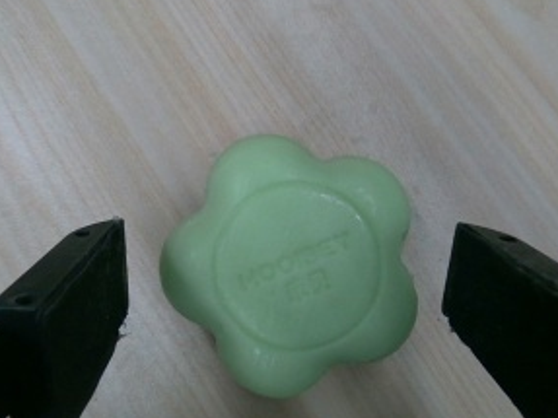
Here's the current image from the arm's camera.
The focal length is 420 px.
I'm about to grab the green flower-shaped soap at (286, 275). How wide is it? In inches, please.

about 2.2 in

